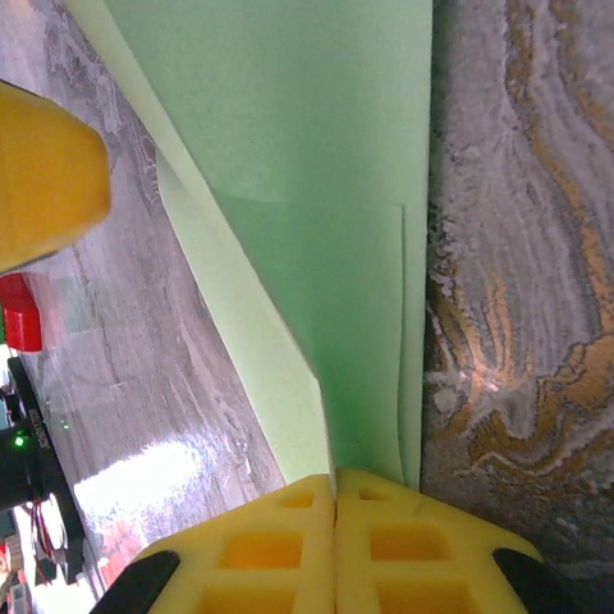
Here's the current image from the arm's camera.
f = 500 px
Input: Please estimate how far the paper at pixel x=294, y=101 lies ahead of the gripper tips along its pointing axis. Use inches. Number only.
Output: 1.1
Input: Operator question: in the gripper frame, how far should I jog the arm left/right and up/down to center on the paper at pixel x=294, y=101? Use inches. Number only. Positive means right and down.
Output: (-0.3, -2.6)
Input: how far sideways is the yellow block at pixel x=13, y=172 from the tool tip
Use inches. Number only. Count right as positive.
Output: -2.3
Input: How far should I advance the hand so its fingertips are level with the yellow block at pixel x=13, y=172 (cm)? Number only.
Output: 2.2
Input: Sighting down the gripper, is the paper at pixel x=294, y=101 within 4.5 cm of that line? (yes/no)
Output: no
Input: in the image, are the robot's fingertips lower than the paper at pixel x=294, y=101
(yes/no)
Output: yes
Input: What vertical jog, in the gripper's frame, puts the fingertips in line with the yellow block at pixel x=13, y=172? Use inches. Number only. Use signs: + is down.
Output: -2.2
